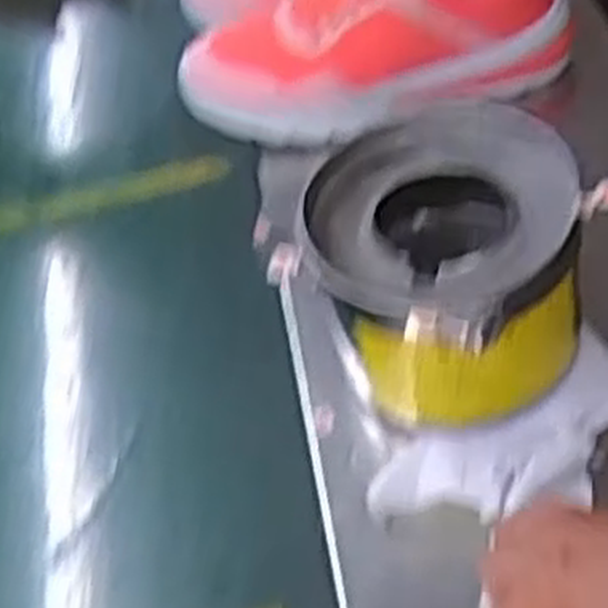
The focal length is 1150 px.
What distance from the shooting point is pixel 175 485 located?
69.5cm

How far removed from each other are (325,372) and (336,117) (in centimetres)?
20.3

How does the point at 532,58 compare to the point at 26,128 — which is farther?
the point at 26,128

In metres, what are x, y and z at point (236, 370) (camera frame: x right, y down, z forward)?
(-0.042, 0.042, 0.741)

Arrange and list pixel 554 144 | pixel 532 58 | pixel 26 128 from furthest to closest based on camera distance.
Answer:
pixel 26 128, pixel 532 58, pixel 554 144

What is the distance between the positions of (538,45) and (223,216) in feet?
0.800

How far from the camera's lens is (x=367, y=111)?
77.0cm

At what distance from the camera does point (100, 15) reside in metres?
1.079

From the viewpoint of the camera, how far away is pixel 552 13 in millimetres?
737

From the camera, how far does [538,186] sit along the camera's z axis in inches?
22.74

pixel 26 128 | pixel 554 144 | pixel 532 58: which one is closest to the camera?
pixel 554 144

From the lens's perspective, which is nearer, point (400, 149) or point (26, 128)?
point (400, 149)

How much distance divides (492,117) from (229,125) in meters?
0.233

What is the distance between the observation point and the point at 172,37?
3.465ft

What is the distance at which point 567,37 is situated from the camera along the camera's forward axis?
752 mm

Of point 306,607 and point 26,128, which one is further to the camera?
point 26,128

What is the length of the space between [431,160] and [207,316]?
0.218 meters

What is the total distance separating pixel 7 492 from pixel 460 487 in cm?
30.7

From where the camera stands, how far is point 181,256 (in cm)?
78.1

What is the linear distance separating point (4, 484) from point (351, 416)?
242 millimetres

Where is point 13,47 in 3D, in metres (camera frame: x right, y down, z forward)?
(-0.253, -0.226, 1.040)

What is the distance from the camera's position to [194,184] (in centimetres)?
81.3

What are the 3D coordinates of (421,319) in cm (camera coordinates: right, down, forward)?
(5.4, 0.7, 52.8)
